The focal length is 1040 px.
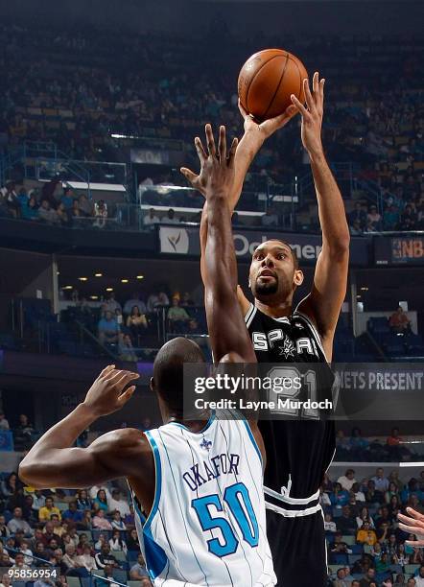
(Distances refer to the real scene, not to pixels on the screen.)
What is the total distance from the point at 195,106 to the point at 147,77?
1.89 meters

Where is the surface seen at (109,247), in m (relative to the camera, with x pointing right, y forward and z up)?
(-2.03, 20.56, 0.90)

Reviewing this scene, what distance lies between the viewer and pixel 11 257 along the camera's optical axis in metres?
21.0

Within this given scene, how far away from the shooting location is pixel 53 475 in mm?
3170

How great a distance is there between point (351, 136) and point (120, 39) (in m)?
6.83

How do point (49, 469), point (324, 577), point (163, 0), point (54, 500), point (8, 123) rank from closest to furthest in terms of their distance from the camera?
1. point (49, 469)
2. point (324, 577)
3. point (54, 500)
4. point (8, 123)
5. point (163, 0)

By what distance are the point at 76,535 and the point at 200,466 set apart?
1115 cm

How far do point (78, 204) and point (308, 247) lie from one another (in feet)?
15.6

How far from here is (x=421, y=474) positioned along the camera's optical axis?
17875mm

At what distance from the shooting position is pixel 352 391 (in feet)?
66.2

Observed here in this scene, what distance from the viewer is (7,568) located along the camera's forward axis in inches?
479

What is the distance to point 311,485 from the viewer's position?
4598 millimetres

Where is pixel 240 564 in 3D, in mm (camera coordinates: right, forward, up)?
(89, 3270, -856)

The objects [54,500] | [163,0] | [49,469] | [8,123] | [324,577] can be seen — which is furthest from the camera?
[163,0]

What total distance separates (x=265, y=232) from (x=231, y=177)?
1725 cm

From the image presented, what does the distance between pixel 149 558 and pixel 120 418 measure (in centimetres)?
1871

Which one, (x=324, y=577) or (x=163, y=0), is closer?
(x=324, y=577)

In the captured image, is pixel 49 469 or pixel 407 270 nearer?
pixel 49 469

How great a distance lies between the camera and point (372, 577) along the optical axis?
1471cm

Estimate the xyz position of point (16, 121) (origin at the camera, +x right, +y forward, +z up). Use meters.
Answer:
(-4.24, 22.48, 3.74)

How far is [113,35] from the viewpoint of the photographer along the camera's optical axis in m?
27.2

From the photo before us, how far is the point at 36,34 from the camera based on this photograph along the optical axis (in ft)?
85.5

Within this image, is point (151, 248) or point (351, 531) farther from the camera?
point (151, 248)
